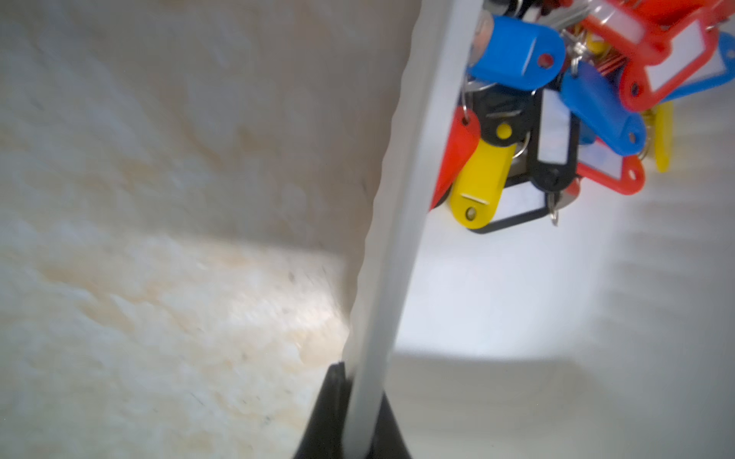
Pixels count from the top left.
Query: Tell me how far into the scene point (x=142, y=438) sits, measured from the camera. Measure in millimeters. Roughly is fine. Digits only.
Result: 153
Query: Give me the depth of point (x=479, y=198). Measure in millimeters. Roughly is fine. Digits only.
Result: 110
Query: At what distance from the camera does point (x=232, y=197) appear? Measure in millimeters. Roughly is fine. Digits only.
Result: 128
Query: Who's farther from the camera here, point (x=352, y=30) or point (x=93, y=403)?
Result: point (x=93, y=403)
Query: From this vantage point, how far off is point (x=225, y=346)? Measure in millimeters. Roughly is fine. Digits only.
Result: 146
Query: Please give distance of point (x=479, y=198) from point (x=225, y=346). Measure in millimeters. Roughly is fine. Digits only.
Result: 152
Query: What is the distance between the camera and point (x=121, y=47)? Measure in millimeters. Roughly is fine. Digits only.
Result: 110
